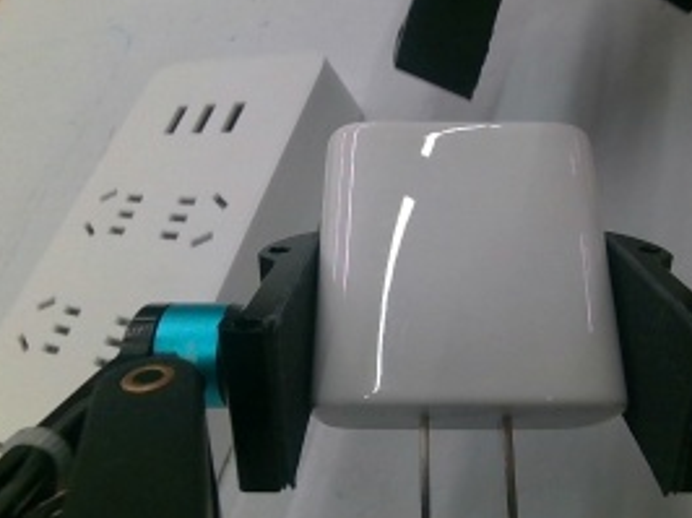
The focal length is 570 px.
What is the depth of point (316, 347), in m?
0.080
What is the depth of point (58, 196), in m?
0.271
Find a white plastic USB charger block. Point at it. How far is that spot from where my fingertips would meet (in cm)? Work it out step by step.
Where the fingertips would meet: at (457, 308), depth ≈ 11.4 cm
White plastic USB charger block: at (466, 342), depth ≈ 7.8 cm
Ahead = object depth − fingertip depth = 7.8 − 11.4 = -3.6 cm
Right of the fingertips ≈ -0.2 cm
Down from the fingertips ≈ 0.2 cm
Straight-line distance = √(ahead² + right² + down²) = √((-3.6)² + (-0.2)² + 0.2²) = 3.6 cm
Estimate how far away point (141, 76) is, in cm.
29.8
